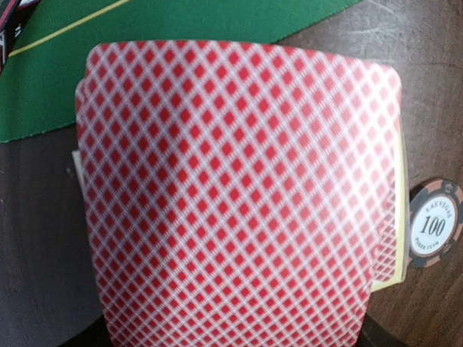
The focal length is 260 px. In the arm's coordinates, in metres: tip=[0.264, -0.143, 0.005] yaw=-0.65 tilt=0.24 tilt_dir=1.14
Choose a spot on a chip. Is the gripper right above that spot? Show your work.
Chip: at (437, 208)
Going straight down, the gripper lands at: (236, 300)
Gap right in the picture ≈ 0.082 m
Gap up in the picture ≈ 0.039 m
Picture right, in the arm's axes = (cos(yaw), sin(yaw)) = (cos(-0.65), sin(-0.65)) = (0.796, -0.605)
Picture up, in the arm's axes = (-sin(yaw), cos(yaw)) = (0.605, 0.796)
Move = gap right × picture right + gap up × picture up = 0.082 × (0.796, -0.605) + 0.039 × (0.605, 0.796) = (0.089, -0.019) m
Goal = tip + move = (0.264, -0.143) + (0.089, -0.019) = (0.353, -0.162) m
Length of the move = √(0.089² + (-0.019)²) = 0.091 m
Lined up (within 0.02 m)? 0.091 ≥ 0.02, so no
